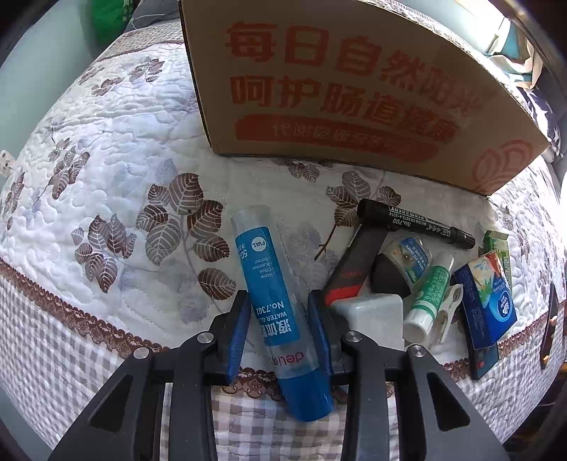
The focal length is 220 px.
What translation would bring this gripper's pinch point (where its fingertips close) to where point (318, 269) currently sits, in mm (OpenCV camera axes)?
(25, -17, 2)

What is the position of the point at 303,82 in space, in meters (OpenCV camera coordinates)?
(0.014, -0.085, 0.094)

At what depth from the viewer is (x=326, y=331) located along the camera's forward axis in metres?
0.083

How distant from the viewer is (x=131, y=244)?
0.125 meters

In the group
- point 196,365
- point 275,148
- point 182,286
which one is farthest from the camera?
point 275,148

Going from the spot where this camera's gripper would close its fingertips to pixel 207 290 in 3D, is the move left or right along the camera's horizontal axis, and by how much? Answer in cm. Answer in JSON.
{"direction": "left", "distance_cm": 4.1}

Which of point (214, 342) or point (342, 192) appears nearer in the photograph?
point (214, 342)

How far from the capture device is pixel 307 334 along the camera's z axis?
104 mm

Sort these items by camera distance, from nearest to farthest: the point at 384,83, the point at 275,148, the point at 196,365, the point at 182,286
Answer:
the point at 196,365 → the point at 384,83 → the point at 182,286 → the point at 275,148

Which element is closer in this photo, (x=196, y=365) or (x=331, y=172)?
(x=196, y=365)

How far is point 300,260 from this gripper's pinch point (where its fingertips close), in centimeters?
2.7

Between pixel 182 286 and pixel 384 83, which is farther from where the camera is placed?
pixel 182 286

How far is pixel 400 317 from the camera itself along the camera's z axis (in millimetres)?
99

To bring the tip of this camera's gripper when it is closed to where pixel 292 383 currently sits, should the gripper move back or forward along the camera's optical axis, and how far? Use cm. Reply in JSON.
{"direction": "back", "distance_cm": 3.7}

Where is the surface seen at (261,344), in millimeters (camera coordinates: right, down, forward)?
(-9, 59, 114)

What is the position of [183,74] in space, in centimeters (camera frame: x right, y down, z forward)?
(-11.6, -20.7, 19.4)

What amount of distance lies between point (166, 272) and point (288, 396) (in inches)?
4.00

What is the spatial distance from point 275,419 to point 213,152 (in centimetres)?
18.7

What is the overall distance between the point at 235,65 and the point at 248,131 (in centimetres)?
5.1

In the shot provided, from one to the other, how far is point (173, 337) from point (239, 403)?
0.055 metres

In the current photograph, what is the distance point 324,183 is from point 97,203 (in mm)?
182

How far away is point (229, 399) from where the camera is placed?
0.098 meters

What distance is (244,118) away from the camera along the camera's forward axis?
120mm

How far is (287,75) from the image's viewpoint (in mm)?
90

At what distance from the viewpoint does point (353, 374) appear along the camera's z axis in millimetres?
61

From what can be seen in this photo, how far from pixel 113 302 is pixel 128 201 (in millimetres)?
74

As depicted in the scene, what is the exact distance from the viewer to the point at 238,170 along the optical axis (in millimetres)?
150
